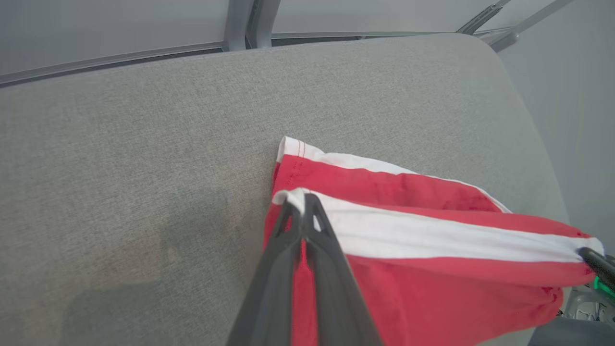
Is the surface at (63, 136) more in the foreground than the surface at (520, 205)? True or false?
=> True
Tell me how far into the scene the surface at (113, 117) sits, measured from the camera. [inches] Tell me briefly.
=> 6.7 inches, roughly.
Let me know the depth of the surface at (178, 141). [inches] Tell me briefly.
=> It's roughly 7.1 inches from the lens.
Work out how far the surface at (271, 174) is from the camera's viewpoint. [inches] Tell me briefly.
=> It's roughly 7.9 inches from the lens.
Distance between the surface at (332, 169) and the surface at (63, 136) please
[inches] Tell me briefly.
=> I'd say 7.8 inches.
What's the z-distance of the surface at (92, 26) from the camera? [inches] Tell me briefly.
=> 13.7 inches from the camera.
